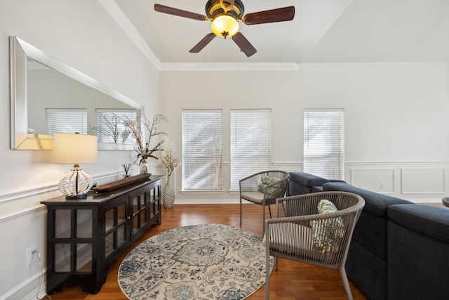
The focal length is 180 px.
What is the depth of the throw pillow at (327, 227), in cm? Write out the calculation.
Edge pixels: (327, 199), (327, 254)
True size ≈ 38.6 cm
Size in the image = 254 - 199 = 55 px
Distance = focal length × true size / size in the image = 180 × 38.6 / 55 = 126.3 cm
